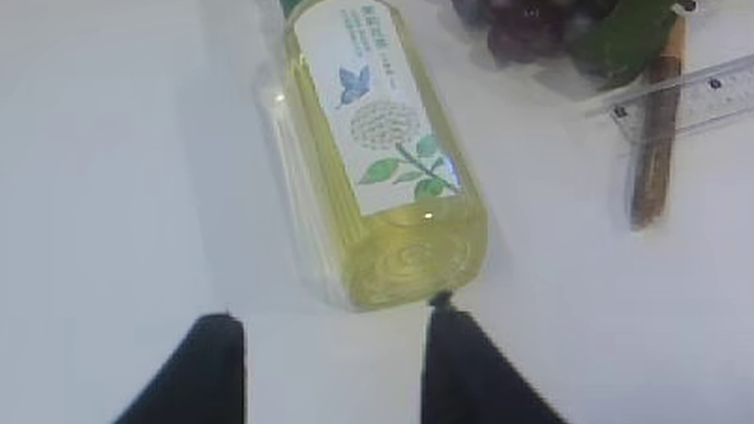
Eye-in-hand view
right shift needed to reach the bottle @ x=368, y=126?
yep

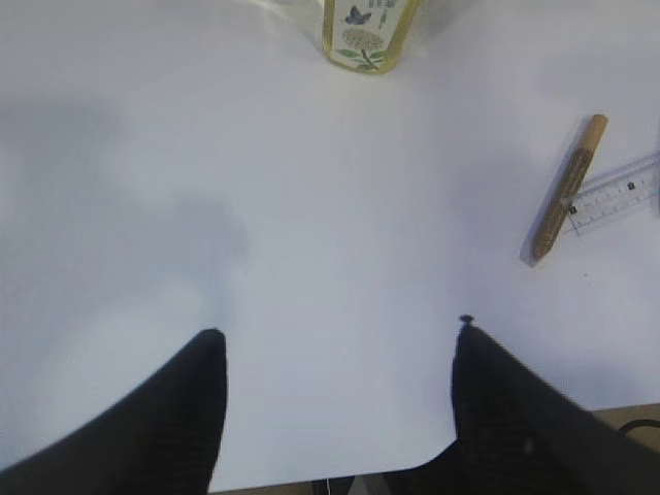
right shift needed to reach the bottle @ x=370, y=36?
yep

